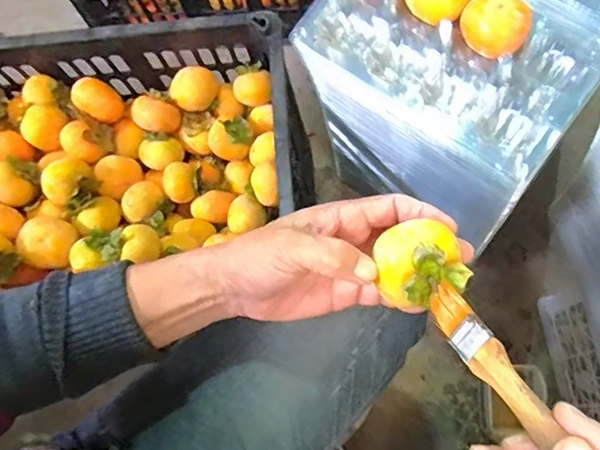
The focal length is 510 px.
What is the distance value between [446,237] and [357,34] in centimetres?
28.4

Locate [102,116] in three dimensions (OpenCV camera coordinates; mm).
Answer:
(-234, -130, 671)

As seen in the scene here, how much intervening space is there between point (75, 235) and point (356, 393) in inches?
15.33

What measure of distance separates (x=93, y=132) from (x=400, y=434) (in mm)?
557

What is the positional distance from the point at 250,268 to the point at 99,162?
1.373 ft

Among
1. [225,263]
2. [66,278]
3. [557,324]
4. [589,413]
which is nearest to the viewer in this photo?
[225,263]

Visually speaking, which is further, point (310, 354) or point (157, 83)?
point (157, 83)

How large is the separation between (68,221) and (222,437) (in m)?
0.354

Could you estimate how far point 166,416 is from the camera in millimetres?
416

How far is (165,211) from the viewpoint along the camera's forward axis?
0.672 meters

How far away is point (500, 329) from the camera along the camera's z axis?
737 mm

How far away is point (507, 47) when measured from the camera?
410 millimetres

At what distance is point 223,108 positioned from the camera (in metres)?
0.691

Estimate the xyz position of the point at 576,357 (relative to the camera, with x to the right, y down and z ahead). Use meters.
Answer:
(0.374, 0.179, 0.638)

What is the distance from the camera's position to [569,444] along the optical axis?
0.211 m

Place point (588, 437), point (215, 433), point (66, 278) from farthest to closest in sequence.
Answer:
1. point (215, 433)
2. point (66, 278)
3. point (588, 437)

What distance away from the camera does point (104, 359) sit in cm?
35.2

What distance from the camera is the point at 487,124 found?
44.2 cm

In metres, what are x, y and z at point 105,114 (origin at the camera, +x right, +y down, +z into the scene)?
(-0.232, -0.134, 0.674)

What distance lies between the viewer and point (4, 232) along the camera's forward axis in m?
0.633

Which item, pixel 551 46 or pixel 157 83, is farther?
pixel 157 83

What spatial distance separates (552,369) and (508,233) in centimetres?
21.7

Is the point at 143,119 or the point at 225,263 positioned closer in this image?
the point at 225,263
